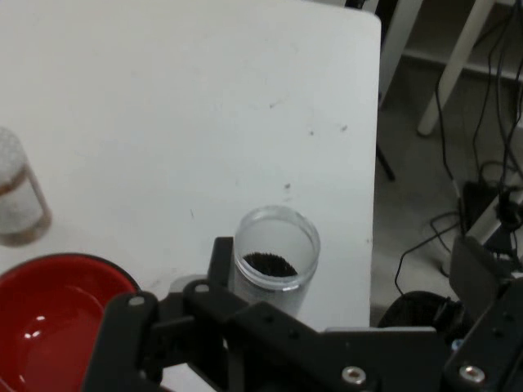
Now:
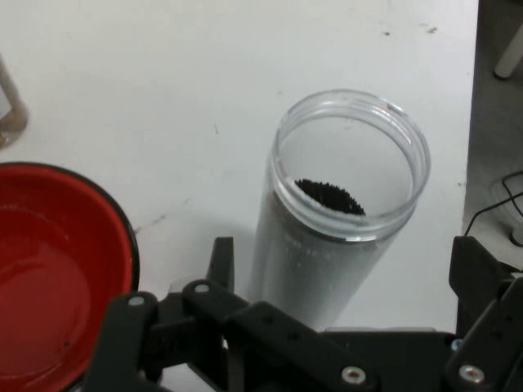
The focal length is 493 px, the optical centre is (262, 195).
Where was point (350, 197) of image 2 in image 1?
[285, 261]
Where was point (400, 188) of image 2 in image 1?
[309, 257]
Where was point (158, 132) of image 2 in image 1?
[149, 218]
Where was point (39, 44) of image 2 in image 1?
[53, 157]
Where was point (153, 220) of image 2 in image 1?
[151, 284]
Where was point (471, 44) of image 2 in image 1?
[373, 136]
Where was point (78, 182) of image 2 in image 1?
[103, 263]
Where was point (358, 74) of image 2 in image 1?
[292, 164]
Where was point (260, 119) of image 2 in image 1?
[223, 203]
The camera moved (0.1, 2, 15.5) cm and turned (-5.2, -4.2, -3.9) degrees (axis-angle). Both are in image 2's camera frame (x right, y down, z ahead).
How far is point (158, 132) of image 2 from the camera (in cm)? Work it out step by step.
Same point in image 1: (149, 218)
Lens distortion: small
Corrected for the turn = (149, 218) rotated by (5.2, 4.2, 3.9) degrees = (187, 167)
Parallax in y = 167 − 132 = 35 px
Pixels from centre = 167 − 195 = -28 px
Depth = (focal length × move down − pixels from centre × move ahead) ÷ parallax = (493 × 2 − (-28) × 15.5) ÷ 35 = (986 − (-434)) ÷ 35 = 1420 ÷ 35 = 40.6 cm
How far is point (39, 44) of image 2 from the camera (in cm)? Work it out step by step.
Same point in image 1: (53, 157)
Lens distortion: small
Corrected for the turn = (53, 157) rotated by (5.2, 4.2, 3.9) degrees = (97, 100)
Parallax in x = 97 − 39 = 58 px
Pixels from centre = 97 − 262 = -165 px
Depth = (focal length × move right − pixels from centre × move ahead) ÷ parallax = (493 × 0.1 − (-165) × 15.5) ÷ 58 = (49.3 − (-2557.5)) ÷ 58 = 2606.8 ÷ 58 = 44.9 cm
